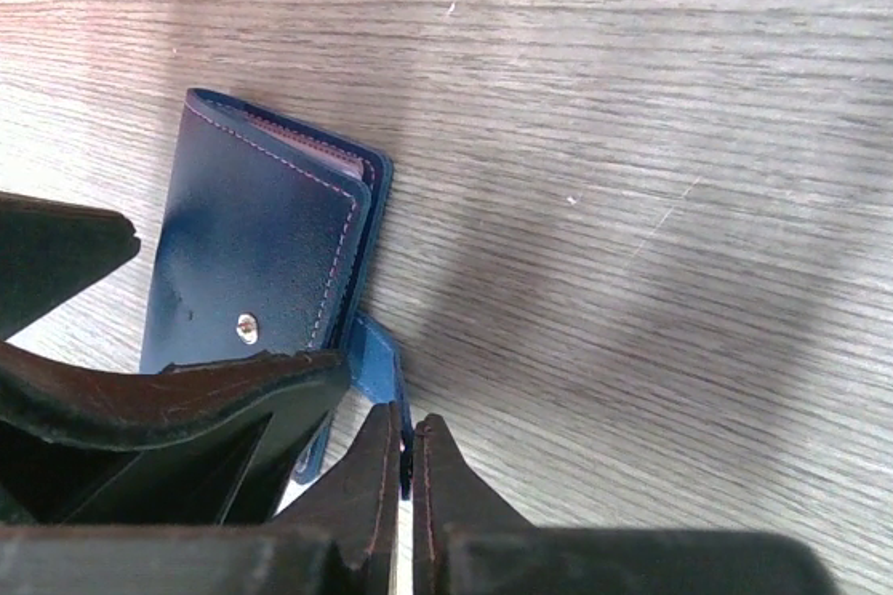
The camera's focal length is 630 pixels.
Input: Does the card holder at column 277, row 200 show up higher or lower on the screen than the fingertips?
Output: Higher.
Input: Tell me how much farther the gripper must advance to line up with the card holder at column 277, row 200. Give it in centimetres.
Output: Approximately 5.2 centimetres.
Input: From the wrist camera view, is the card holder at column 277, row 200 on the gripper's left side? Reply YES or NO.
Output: YES.
